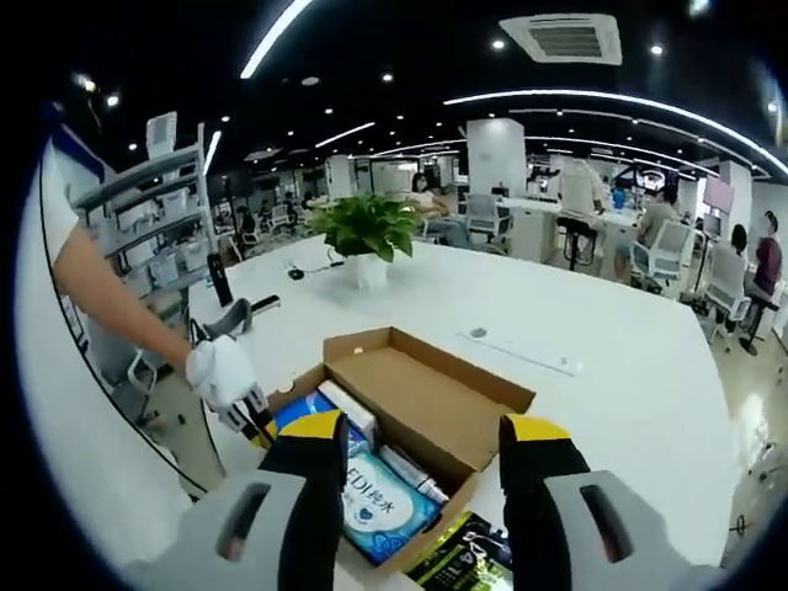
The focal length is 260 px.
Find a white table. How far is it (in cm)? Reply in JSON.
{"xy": [591, 320], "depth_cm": 59.0}
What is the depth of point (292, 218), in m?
5.213
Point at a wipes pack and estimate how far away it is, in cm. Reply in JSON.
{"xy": [376, 493], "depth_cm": 22.6}
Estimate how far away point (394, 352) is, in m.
0.479
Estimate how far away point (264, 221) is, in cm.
486.5
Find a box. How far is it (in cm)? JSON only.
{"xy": [450, 425], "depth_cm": 30.0}
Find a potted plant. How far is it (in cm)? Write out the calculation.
Pixel: (366, 234)
Endpoints: (342, 254), (406, 204)
Apparent size = sqrt((406 - 342)**2 + (254 - 204)**2) = 81 px
True size ~ 26.0 cm
Depth = focal length * true size / apparent size = 260 * 26.0 / 81 = 83.5 cm
